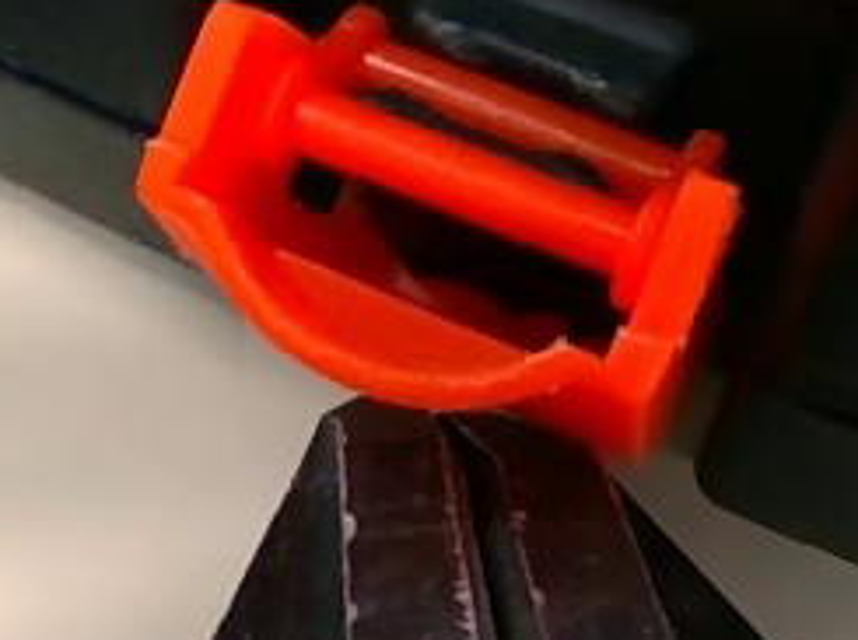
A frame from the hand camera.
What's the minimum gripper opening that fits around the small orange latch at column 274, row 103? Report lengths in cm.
It's about 1.7 cm across.
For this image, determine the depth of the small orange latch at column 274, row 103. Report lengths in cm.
It's 7.1 cm away.
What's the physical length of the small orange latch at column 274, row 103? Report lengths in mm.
It measures roughly 27 mm.
